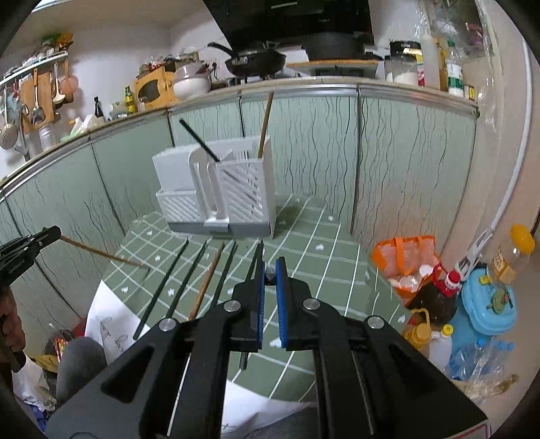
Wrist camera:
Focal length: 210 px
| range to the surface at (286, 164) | 785 mm |
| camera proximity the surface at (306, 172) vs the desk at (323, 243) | The desk at (323, 243) |
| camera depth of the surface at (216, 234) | 419 mm |
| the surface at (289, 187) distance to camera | 831 mm |
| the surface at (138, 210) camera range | 861 mm |
